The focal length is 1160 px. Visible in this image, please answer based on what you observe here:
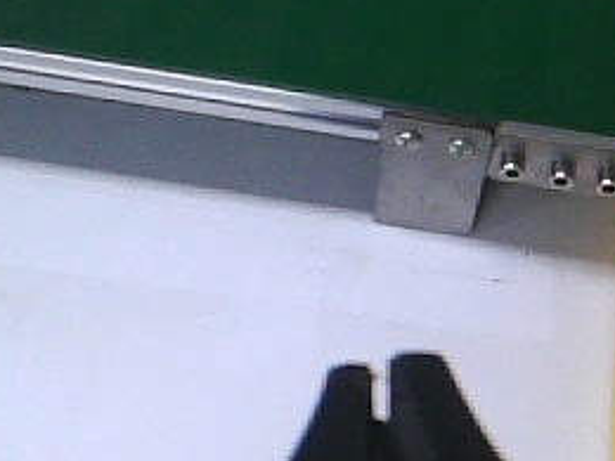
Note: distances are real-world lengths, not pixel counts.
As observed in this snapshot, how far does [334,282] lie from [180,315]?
0.168 feet

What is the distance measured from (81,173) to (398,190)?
0.369 feet

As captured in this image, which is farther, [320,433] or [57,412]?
[57,412]

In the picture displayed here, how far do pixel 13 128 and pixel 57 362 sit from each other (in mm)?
89

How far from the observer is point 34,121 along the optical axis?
1.366 feet

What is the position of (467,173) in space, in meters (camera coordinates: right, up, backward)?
(0.049, 0.017, -0.355)

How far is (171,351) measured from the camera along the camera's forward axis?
37.9 centimetres

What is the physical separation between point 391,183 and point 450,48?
0.163 ft

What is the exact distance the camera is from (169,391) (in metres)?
0.373

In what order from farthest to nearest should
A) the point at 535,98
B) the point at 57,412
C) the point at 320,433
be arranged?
the point at 57,412
the point at 535,98
the point at 320,433

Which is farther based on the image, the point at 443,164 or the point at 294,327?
the point at 294,327

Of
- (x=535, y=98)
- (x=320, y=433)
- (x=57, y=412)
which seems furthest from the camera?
(x=57, y=412)

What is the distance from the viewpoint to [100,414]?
371 millimetres

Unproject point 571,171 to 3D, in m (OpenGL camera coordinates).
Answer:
(0.077, 0.017, -0.338)

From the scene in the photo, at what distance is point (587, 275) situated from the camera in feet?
1.273

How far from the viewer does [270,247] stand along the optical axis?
0.394 meters

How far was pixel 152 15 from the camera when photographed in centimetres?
34.9

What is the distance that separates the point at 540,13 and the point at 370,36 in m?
0.053

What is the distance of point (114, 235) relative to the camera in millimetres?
397

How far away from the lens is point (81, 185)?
1.329 ft

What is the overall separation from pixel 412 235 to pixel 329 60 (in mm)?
80

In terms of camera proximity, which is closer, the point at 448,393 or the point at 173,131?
the point at 448,393

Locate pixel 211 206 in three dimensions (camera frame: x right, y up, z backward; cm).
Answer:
(-3.3, 0.8, -40.1)
